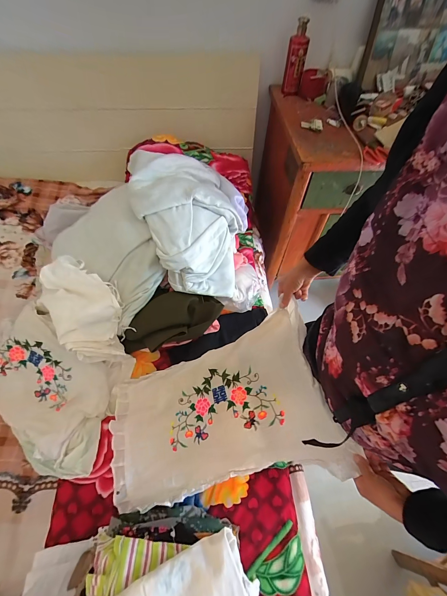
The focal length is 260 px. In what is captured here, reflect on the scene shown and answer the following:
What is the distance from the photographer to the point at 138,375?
2.723ft

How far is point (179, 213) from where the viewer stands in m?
0.801

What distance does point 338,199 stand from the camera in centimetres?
102.4

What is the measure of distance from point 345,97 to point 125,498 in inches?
64.98

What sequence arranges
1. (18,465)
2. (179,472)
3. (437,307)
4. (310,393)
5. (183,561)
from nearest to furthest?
(437,307) < (183,561) < (310,393) < (179,472) < (18,465)

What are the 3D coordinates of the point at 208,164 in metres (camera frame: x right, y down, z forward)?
(-0.064, -0.584, 1.163)

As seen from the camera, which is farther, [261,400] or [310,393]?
[261,400]

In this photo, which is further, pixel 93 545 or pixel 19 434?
pixel 19 434

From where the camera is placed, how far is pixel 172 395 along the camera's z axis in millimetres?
759

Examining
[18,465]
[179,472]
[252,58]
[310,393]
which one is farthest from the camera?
[252,58]

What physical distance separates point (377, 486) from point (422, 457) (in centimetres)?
26.6

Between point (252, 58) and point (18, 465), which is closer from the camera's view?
point (18, 465)

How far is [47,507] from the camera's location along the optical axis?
0.677 m

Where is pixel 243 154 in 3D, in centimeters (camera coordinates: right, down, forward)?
(9.8, -68.5, 126.7)

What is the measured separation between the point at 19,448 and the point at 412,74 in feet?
6.453

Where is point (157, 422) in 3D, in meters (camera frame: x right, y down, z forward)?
(-0.194, 0.368, 0.733)

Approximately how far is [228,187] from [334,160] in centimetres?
43.7

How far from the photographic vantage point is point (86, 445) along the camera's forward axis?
72.5 cm

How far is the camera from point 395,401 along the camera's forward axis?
265 millimetres

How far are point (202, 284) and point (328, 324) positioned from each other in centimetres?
45.2

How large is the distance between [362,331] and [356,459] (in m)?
0.367

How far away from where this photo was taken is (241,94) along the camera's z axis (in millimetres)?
1138

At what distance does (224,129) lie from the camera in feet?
4.382
